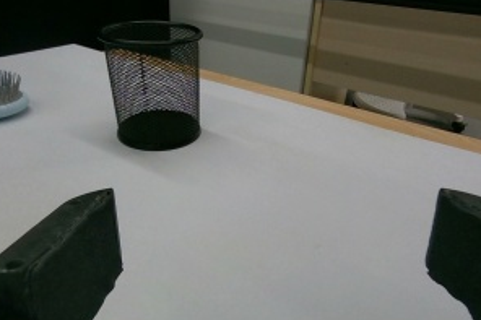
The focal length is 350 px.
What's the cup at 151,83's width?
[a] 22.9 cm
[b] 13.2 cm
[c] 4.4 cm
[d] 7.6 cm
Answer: d
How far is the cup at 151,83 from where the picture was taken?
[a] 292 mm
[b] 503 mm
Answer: a
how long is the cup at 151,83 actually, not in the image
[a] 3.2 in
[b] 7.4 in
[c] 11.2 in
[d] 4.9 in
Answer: d
